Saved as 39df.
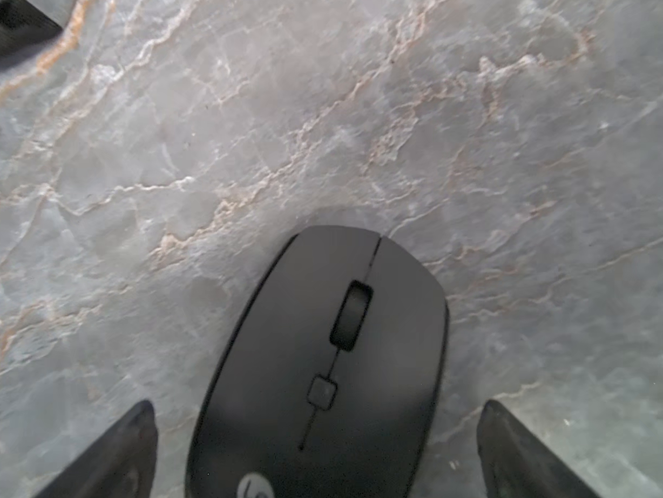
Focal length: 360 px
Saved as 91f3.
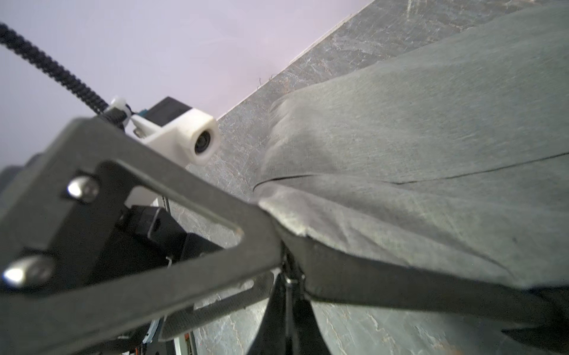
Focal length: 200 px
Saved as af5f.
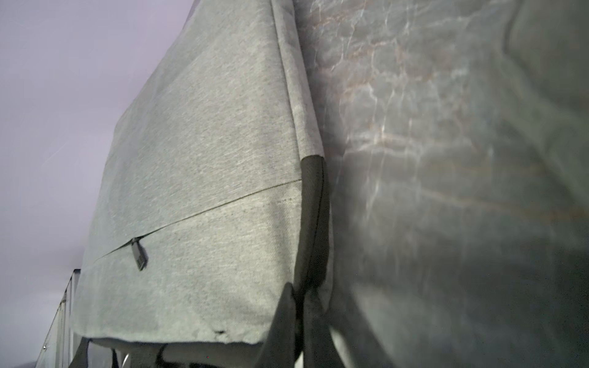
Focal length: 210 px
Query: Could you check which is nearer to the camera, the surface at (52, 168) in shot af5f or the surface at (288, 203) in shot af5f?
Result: the surface at (288, 203) in shot af5f
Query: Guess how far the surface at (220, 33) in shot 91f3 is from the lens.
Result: 0.367 metres
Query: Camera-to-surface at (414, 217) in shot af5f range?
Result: 0.084 metres
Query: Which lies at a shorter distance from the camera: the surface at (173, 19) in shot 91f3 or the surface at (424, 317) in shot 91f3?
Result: the surface at (424, 317) in shot 91f3
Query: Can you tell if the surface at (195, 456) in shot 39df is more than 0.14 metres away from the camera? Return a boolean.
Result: false
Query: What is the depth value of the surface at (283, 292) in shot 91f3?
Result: 0.079 metres
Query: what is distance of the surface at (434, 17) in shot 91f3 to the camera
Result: 0.324 metres
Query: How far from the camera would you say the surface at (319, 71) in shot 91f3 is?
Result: 0.365 metres
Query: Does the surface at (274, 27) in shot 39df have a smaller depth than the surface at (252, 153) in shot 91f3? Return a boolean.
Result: true
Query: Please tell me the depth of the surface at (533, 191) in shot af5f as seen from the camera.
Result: 0.065 metres
